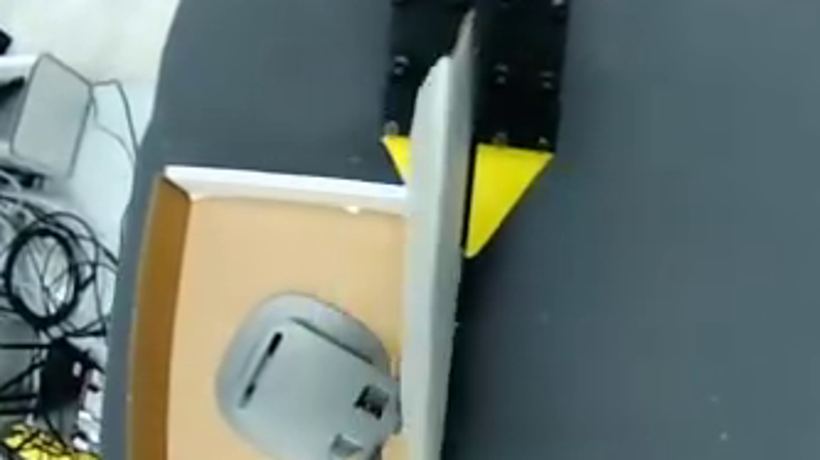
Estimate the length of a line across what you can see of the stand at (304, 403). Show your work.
True span ≈ 8.1 cm
Endpoints: (279, 458), (347, 313)
Span in pixels = sqrt((347 - 279)^2 + (458 - 313)^2) = 160 px
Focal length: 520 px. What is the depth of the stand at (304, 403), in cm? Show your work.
Distance = focal length * true span / span in pixels = 520 * 8.1 / 160 = 26.3 cm
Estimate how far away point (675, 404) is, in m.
0.258
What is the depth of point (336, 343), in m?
0.242
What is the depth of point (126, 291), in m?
0.264
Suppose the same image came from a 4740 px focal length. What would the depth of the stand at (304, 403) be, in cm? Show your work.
Distance = focal length * true span / span in pixels = 4740 * 8.1 / 160 = 240.0 cm
